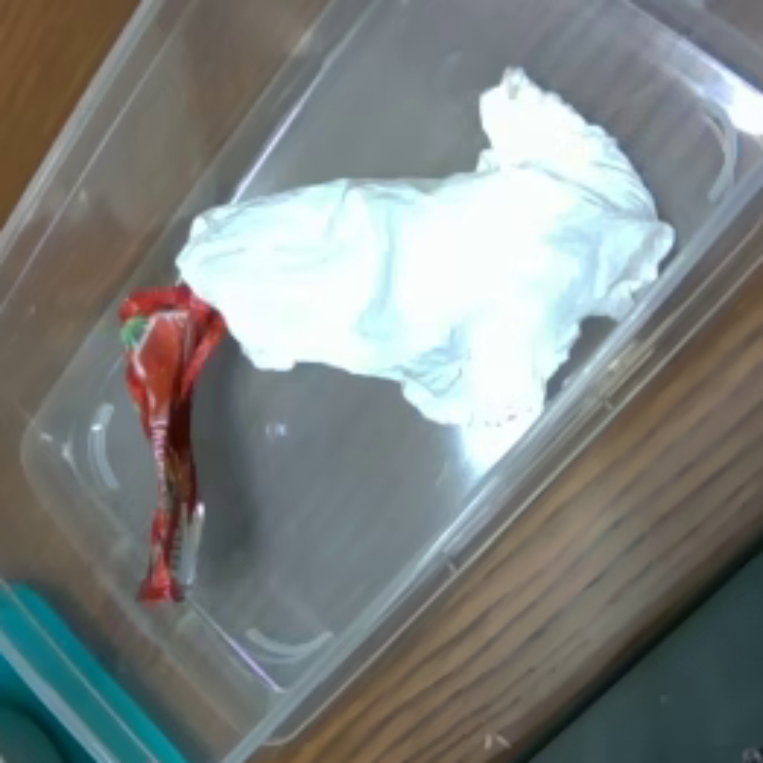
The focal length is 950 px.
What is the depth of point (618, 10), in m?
0.34
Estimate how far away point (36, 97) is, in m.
0.46
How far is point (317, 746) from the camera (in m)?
0.41
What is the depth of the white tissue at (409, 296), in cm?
35.4
